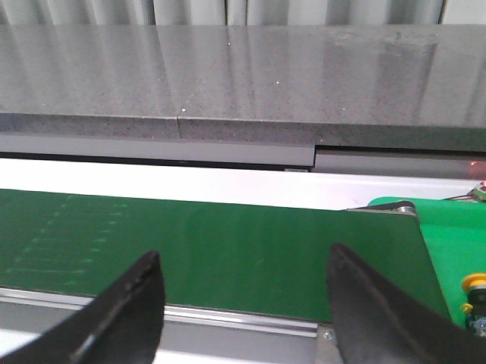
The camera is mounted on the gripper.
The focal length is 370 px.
1. What's the lateral misalignment of the green conveyor belt at 228,251 relative to the jaws (mm)?
15 left
2. Along the approach direction, how far is the green conveyor belt at 228,251 past the fingertips (mm)? Leave out the unit.
235
